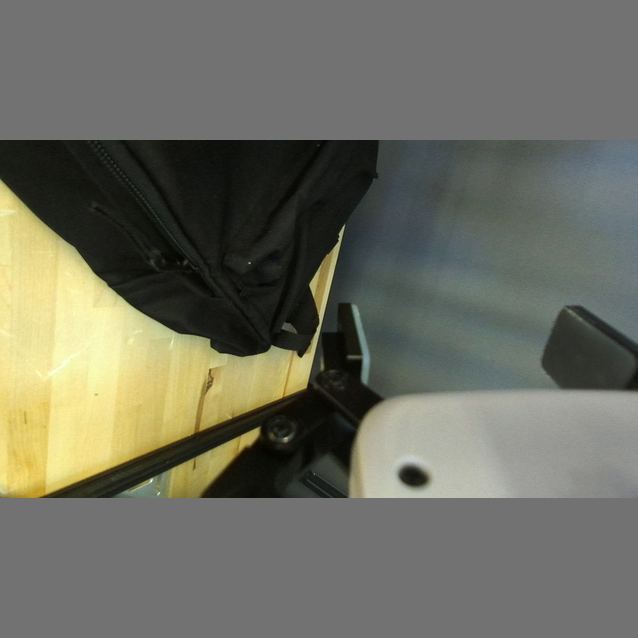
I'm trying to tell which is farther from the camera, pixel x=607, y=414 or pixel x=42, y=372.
Pixel x=42, y=372.
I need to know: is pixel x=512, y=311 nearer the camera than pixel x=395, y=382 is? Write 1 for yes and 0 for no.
1
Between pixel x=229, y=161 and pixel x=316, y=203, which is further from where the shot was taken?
Pixel x=316, y=203.
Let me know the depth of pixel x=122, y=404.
36 cm.
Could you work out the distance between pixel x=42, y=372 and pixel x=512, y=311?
70 cm.
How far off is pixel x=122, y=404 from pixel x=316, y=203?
30 cm.
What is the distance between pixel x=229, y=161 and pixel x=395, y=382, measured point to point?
60 cm.
